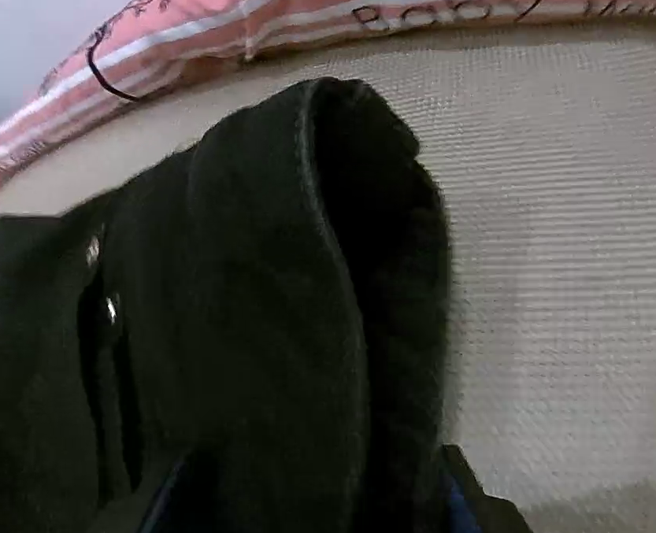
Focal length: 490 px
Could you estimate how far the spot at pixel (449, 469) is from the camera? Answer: Approximately 9.6 cm
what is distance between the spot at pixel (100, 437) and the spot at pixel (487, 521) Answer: Approximately 12.8 cm
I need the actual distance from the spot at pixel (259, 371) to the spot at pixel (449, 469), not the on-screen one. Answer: Approximately 4.8 cm
